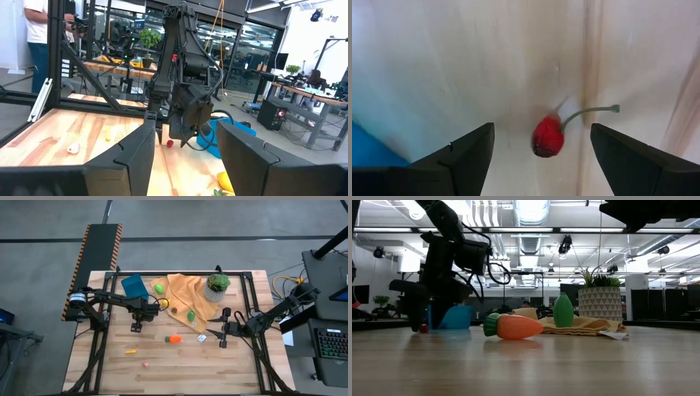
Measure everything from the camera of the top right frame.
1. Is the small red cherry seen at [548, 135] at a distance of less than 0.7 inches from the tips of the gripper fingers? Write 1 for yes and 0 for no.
1
